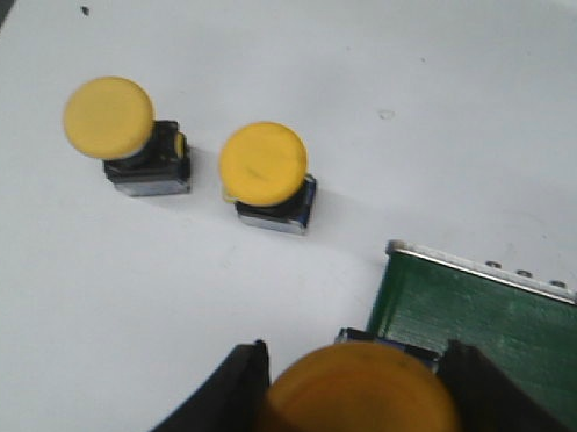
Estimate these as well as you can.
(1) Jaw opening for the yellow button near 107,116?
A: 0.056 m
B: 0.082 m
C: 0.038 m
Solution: C
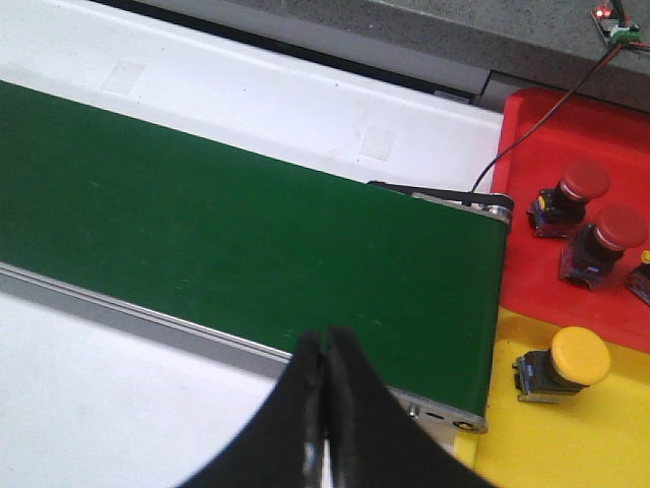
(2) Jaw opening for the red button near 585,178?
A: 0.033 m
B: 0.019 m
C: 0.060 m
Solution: A
